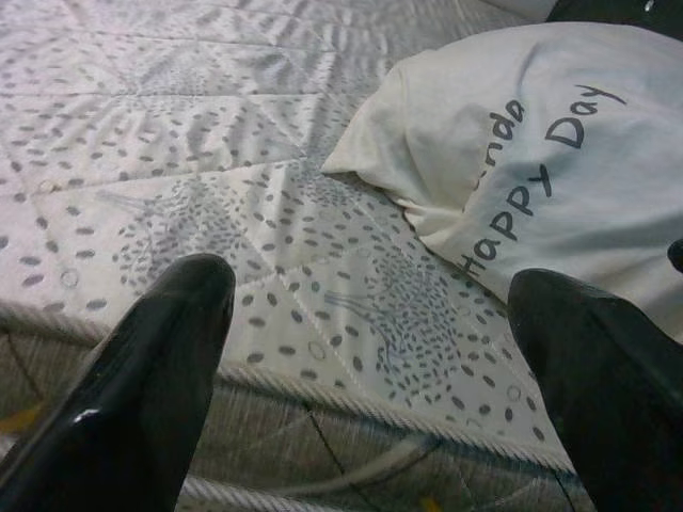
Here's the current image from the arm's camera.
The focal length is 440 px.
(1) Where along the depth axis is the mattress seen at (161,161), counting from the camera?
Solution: 302 mm
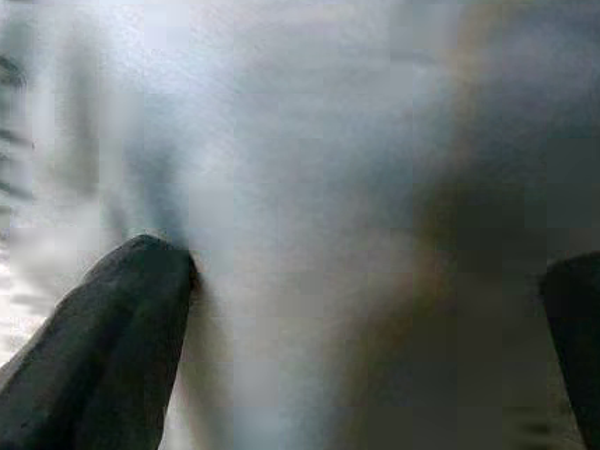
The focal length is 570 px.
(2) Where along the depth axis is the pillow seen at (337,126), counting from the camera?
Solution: 82 mm
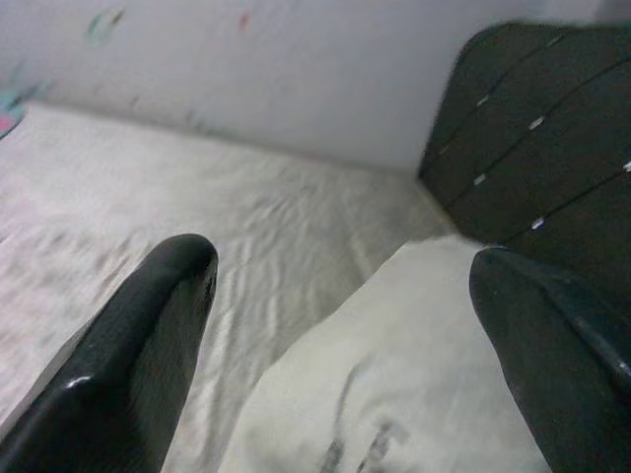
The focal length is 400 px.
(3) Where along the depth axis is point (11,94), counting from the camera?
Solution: 1263 mm
